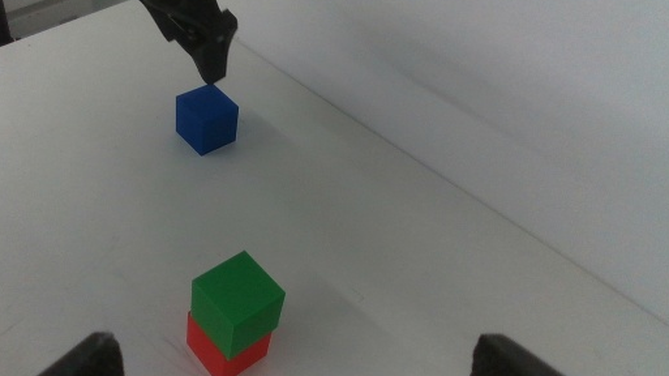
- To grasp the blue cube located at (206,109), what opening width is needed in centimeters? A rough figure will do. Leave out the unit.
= 8
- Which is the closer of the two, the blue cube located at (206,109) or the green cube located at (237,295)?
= green cube
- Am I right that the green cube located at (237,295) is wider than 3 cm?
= Yep.
